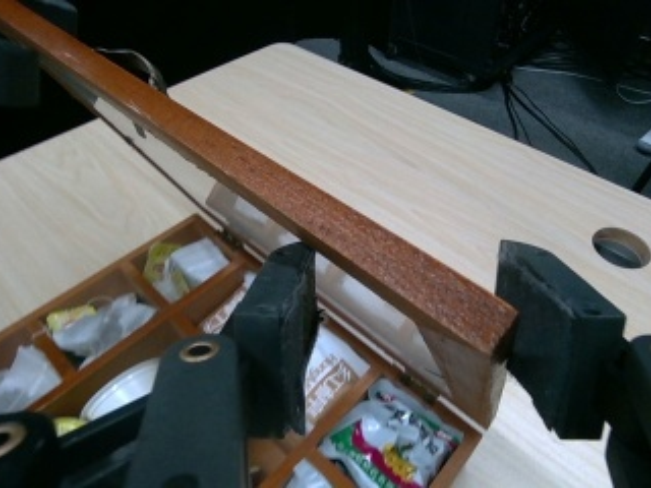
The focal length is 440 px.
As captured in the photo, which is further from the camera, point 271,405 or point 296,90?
point 296,90

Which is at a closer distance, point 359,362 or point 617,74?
point 359,362

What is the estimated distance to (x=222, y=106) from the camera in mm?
558

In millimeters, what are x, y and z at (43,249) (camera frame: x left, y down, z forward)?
(247, 5, 412)

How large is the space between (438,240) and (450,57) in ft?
5.111

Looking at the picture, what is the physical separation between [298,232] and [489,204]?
36.1 centimetres

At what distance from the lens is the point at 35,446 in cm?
5.7

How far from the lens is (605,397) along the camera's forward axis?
0.067 m

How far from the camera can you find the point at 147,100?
0.447 ft

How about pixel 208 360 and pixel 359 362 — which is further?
pixel 359 362

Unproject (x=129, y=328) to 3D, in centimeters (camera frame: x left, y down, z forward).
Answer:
(12.6, 5.5, 29.8)

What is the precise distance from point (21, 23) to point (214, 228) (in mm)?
176

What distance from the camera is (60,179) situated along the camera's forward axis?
18.81 inches

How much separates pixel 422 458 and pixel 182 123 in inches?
7.86

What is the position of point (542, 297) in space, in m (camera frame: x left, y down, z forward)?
(-0.038, 0.010, 0.074)

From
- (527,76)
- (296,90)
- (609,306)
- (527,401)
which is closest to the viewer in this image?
(609,306)

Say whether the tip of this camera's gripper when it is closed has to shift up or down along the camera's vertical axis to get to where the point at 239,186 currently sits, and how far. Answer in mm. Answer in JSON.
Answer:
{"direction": "up", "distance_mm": 22}

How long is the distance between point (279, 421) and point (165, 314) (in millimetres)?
237

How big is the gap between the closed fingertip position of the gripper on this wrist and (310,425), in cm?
16.9

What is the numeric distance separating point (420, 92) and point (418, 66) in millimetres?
211

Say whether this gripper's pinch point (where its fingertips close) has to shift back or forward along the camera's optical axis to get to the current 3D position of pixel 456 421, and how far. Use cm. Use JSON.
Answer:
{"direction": "forward", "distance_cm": 11.7}

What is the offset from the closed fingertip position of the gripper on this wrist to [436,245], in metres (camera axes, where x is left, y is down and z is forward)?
(-0.079, -0.008, 0.273)

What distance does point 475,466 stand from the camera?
0.264 meters

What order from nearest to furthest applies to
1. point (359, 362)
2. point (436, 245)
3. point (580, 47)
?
point (359, 362)
point (436, 245)
point (580, 47)

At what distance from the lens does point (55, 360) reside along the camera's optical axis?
0.277 meters

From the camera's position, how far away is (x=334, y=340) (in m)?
0.274

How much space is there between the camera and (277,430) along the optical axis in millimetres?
76
